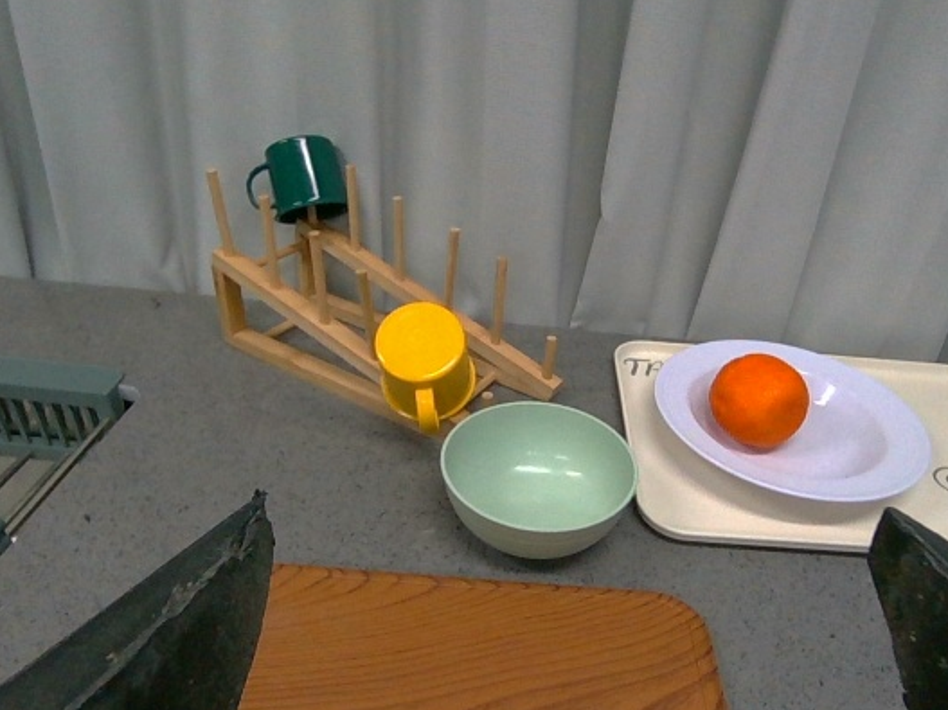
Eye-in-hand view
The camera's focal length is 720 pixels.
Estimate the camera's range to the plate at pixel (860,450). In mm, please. Around 619 mm.
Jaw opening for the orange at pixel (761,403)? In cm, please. roughly 7.9 cm
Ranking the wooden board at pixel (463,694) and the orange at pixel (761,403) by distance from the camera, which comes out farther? The orange is deeper.
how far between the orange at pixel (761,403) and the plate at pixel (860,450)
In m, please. I'd say 0.125 m.
